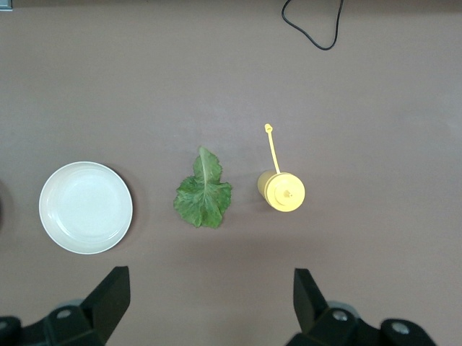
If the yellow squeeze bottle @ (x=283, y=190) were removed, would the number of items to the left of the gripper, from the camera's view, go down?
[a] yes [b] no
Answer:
[b]
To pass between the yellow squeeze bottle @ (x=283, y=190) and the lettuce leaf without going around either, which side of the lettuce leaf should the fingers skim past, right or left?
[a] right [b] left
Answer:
[a]
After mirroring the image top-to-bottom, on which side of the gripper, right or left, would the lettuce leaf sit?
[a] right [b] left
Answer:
[b]
